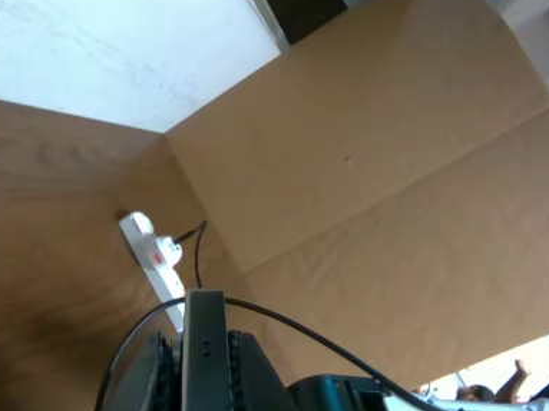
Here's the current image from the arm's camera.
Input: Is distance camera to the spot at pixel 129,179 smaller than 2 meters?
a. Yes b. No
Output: a
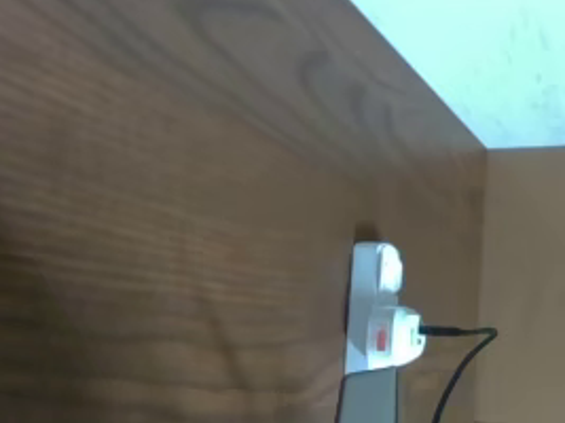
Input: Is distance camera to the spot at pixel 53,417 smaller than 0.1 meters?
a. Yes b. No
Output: b
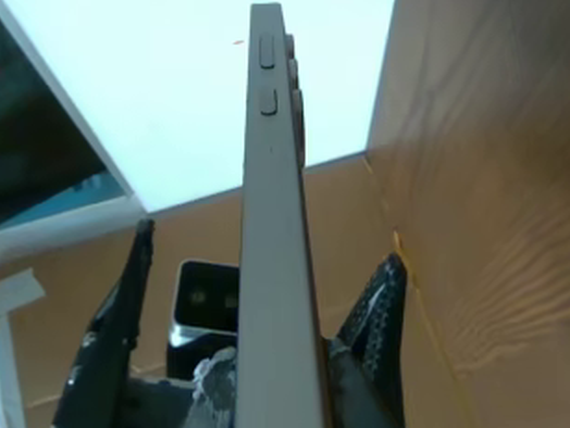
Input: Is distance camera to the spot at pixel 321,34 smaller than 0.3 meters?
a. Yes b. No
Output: b
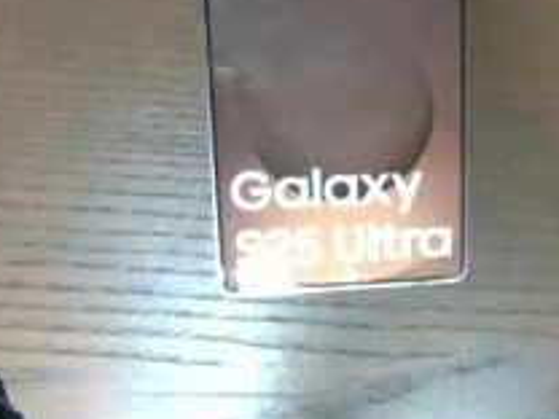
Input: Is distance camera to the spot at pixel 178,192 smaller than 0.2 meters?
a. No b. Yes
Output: a
